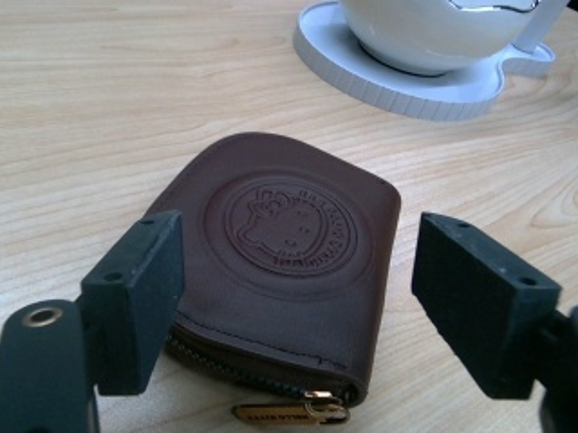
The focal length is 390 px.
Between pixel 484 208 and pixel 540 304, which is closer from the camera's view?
pixel 540 304

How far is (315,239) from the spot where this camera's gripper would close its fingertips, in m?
0.03

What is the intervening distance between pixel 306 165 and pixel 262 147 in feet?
0.07

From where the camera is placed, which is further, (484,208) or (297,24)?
(297,24)

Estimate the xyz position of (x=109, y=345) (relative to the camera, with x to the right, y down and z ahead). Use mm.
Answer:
(-32, 23, 68)

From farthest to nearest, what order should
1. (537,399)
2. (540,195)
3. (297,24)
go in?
(297,24)
(540,195)
(537,399)

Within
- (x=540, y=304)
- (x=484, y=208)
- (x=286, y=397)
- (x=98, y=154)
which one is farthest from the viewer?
(x=484, y=208)

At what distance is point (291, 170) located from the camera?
166 mm

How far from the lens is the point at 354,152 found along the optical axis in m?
0.23

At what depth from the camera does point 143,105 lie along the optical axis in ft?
0.71

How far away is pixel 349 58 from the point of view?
0.28m

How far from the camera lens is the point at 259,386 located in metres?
0.12

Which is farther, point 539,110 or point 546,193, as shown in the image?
point 539,110

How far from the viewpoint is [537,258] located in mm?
206

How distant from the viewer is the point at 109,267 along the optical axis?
7.0cm

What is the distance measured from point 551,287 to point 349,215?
89mm

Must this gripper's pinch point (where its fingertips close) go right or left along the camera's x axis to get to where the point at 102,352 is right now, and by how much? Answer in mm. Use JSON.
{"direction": "left", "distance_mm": 35}

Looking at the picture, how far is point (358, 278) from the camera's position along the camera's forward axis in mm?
134

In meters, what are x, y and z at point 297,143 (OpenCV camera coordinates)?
(0.003, -0.034, 0.181)

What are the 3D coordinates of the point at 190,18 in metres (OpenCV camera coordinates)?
(-0.078, -0.156, 0.302)

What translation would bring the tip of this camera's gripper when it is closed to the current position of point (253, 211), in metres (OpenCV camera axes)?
(-0.015, -0.009, 0.030)

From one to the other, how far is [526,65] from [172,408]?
15.73 inches

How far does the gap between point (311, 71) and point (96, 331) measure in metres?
0.26

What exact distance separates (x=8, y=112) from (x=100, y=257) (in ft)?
0.34

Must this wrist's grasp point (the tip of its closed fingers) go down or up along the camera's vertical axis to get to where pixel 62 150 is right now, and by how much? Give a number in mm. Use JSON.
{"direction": "up", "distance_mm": 39}

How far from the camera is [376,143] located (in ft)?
0.80

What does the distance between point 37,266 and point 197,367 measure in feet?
0.23
